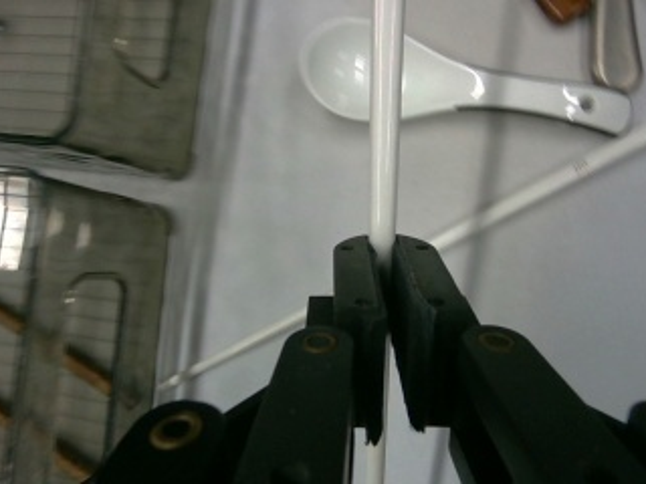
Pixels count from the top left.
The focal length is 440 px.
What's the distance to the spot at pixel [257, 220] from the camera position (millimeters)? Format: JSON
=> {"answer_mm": 212}
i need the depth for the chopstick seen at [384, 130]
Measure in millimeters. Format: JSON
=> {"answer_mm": 92}
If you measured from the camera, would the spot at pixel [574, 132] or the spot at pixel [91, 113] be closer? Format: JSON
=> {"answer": "spot at pixel [91, 113]"}
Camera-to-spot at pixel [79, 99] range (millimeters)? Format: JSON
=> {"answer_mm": 148}
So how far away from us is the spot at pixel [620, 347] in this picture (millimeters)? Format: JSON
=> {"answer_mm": 170}
